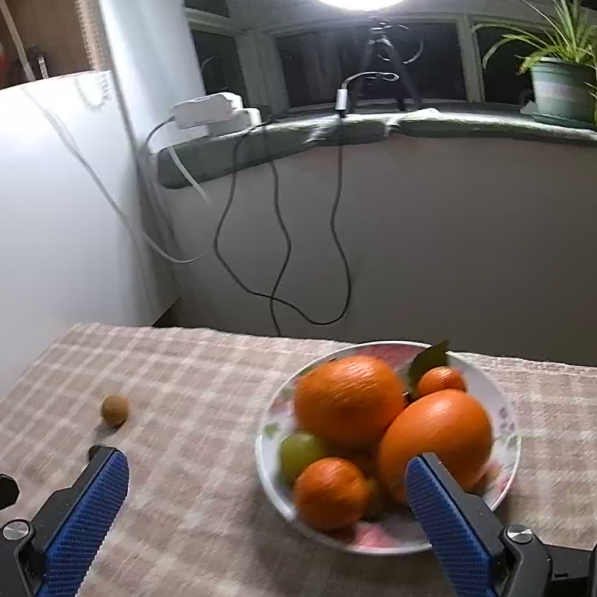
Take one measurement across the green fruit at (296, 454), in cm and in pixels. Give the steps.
True size ≈ 2.9 cm
Edge pixels: (280, 470), (315, 437)
Size in pixels = √((315 - 280)² + (470 - 437)²) = 48 px
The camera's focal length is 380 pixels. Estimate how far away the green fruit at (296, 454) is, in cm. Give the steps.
Depth = focal length × true size / size in pixels = 380 × 2.9 / 48 = 23.0 cm
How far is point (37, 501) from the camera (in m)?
0.270
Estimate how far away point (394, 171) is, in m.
0.483
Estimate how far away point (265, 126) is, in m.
0.526
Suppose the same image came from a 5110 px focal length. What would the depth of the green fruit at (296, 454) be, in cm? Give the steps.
Depth = focal length × true size / size in pixels = 5110 × 2.9 / 48 = 308.7 cm
